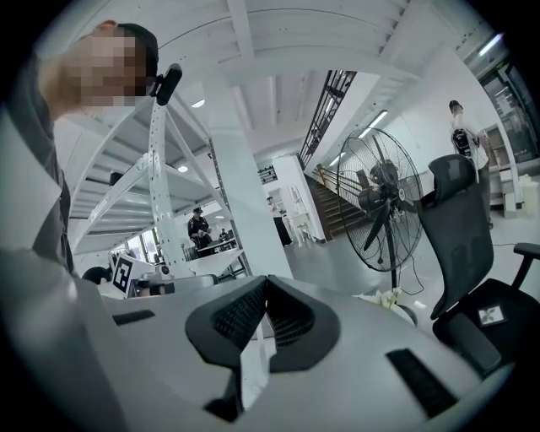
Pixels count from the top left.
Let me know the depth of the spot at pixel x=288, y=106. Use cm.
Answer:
532.8 cm
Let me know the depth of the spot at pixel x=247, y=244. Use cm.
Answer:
71.1 cm
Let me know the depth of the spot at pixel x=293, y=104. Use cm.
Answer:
522.5 cm
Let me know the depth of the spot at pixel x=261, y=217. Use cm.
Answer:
73.0 cm
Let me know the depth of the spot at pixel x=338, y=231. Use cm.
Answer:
277.2 cm
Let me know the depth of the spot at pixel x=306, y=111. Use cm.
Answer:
600.2 cm
